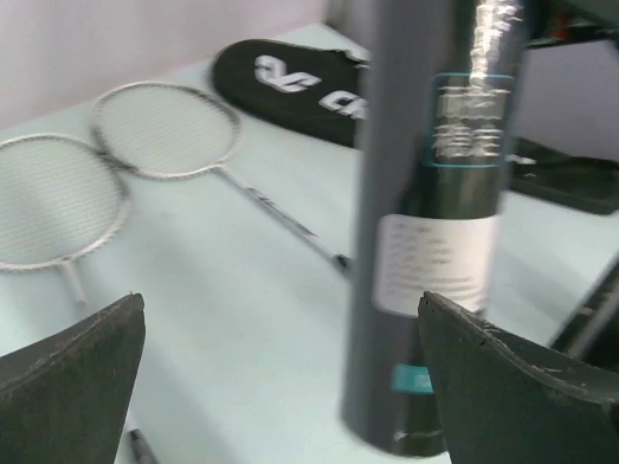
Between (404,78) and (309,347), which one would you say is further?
(309,347)

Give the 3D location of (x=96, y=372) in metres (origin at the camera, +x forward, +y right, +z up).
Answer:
(0.107, -0.051, -0.034)

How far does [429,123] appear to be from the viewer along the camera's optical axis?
0.180m

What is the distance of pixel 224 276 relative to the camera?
0.533 metres

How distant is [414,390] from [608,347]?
450 millimetres

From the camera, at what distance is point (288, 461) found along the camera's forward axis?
0.415 m

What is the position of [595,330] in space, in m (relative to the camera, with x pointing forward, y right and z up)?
(0.560, 0.342, -0.118)

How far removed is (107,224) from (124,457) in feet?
0.912

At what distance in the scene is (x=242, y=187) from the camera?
2.060ft

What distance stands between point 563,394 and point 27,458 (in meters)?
0.092

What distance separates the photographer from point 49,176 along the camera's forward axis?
589mm

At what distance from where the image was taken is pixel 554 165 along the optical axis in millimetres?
746

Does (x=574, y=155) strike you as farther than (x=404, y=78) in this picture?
Yes

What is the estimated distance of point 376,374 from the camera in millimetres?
214

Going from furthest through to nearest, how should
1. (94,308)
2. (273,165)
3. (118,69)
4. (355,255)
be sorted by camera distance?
(118,69)
(273,165)
(94,308)
(355,255)

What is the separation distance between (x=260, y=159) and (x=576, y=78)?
0.518 meters

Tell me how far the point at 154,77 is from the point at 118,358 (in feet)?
2.461

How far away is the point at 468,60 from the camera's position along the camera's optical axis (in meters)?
0.172

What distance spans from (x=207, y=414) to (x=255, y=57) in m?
0.626

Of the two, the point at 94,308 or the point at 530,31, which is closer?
the point at 530,31

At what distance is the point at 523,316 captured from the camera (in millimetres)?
565

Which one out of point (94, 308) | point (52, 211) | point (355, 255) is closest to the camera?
point (355, 255)

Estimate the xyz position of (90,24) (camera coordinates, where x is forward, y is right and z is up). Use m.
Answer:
(0.652, -0.312, 0.296)
